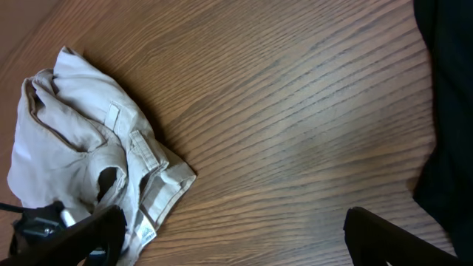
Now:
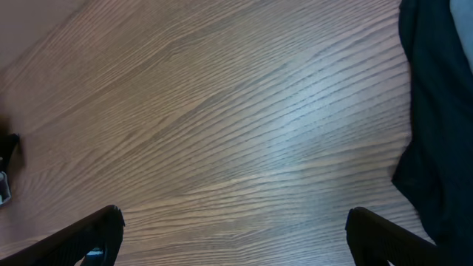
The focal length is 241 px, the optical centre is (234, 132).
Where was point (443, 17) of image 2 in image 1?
out of view
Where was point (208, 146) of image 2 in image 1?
[195, 159]
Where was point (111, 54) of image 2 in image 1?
[86, 60]
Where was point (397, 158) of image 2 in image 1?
[418, 169]
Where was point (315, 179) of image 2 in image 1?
[319, 195]
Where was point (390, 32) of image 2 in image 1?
[403, 15]
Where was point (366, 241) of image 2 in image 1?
on the gripper
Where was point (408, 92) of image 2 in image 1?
[429, 88]
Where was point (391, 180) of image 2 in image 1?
[411, 196]
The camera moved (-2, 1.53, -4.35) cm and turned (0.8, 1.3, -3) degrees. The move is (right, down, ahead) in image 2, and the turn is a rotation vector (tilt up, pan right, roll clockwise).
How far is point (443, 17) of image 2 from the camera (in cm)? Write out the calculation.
Match in image 1: out of view, so can't triangulate
Depth: about 21.3 cm
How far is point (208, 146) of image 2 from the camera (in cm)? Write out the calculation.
Match in image 1: (195, 159)
Lens distortion: small
With the camera's turn undone = (195, 159) rotated by (-0.8, -1.3, 3) degrees = (188, 160)
Shift in x = 188 - 208 = -20 px
Pixels from centre = 188 - 234 = -46 px
Depth = (focal length * move right - pixels from centre * move ahead) / shift = (241 * (-2) - (-46) * (-4.35)) / (-20) = (-482 - 200.1) / (-20) = -682.1 / (-20) = 34.1 cm
